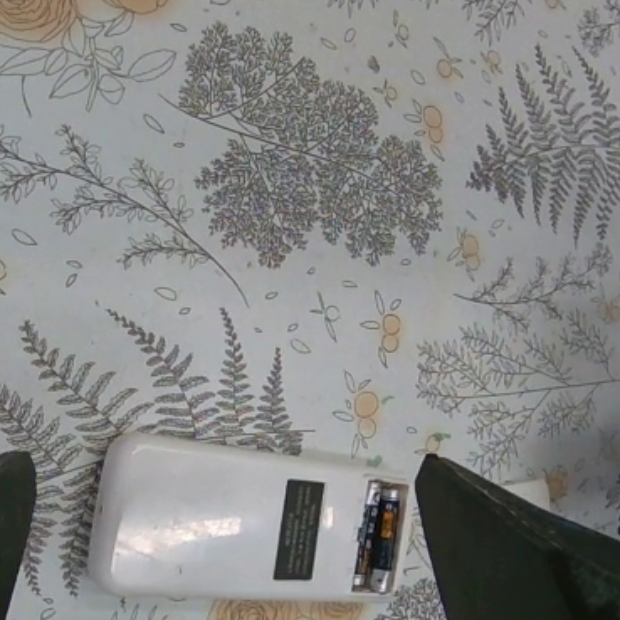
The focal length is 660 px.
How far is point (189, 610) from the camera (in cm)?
24.2
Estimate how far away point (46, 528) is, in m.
0.217
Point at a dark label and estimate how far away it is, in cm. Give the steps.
Pixel: (303, 503)
Edges: (292, 579), (306, 481)
Span in the image = sqrt((306 - 292)^2 + (579 - 481)^2) = 99 px
Actual span: about 3.6 cm
Distance = focal length * actual span / span in the image = 660 * 3.6 / 99 = 24.0 cm
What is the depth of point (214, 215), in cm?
24.2
